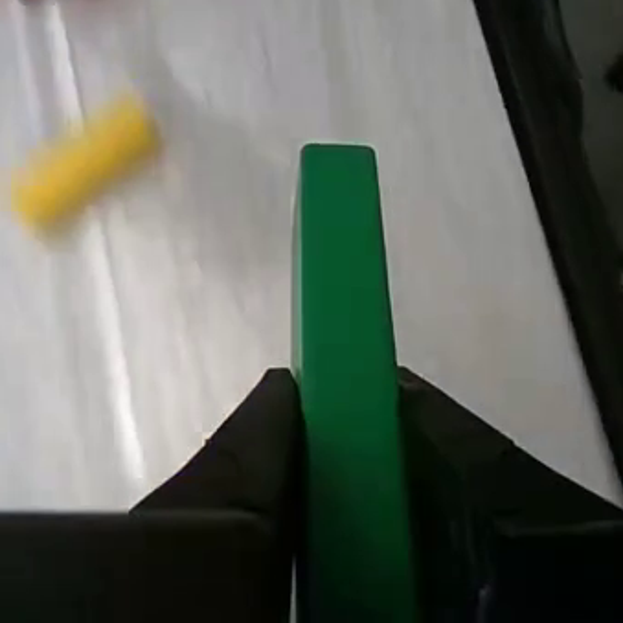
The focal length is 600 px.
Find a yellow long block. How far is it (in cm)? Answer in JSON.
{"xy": [81, 157], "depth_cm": 27.9}
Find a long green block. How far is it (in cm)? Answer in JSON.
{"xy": [339, 311], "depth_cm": 9.2}
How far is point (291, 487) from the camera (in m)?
0.07
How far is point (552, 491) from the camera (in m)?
0.06
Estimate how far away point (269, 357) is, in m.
0.27
